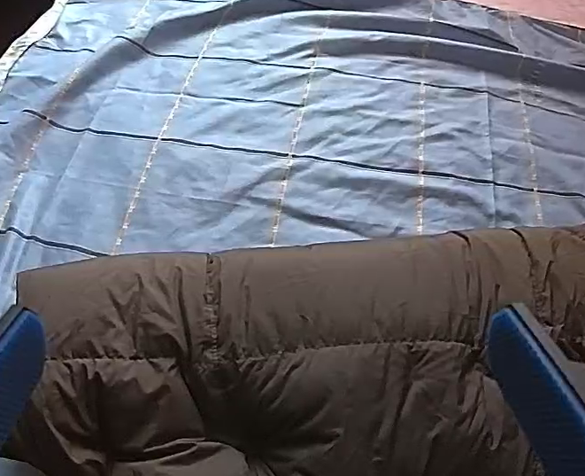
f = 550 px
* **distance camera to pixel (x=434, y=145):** 25.3 inches
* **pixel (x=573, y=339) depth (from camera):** 15.8 inches
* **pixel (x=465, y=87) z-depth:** 27.9 inches
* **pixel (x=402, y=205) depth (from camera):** 23.2 inches
